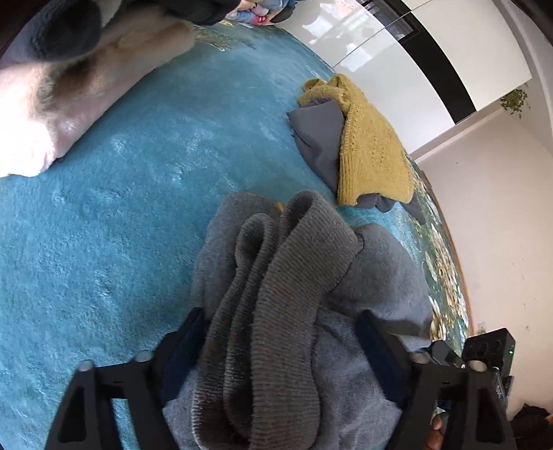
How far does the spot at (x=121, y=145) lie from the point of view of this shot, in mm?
Somewhere near 129 mm.
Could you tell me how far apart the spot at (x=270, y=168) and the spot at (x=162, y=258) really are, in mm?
I get 142 mm.
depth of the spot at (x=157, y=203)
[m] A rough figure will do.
Maybe 0.13 m.
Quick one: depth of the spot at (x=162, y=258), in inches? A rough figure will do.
Roughly 5 in from the viewpoint.
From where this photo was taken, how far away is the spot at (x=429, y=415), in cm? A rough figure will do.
Approximately 3 cm.
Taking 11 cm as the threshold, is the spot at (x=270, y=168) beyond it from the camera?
yes
